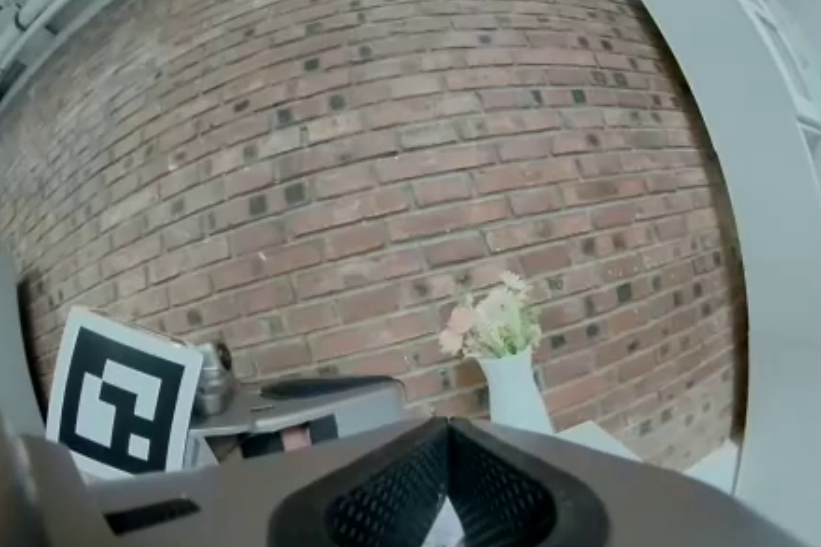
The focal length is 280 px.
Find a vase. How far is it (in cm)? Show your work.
Location: (515, 400)
Opposite edges: (489, 402), (538, 391)
Size in the image = √((538 − 489)² + (402 − 391)²) = 50 px
Actual size ≈ 7.1 cm
Distance from the camera = focal length × actual size ÷ size in the image = 280 × 7.1 ÷ 50 = 39.8 cm
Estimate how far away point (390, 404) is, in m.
0.154
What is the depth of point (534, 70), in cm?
54.4
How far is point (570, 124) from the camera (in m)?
0.555
